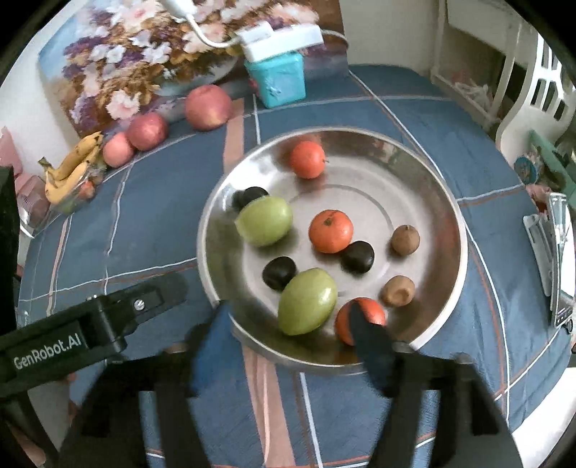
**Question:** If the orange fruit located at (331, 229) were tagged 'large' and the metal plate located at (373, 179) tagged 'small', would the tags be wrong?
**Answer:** Yes.

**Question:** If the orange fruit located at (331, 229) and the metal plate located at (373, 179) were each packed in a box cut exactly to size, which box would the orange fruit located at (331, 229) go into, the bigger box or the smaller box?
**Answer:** The smaller box.

